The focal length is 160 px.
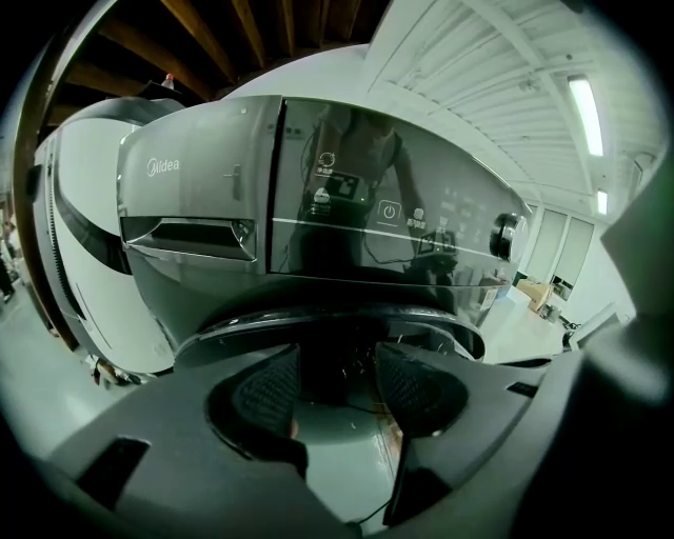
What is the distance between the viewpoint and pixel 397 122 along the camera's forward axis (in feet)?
0.290
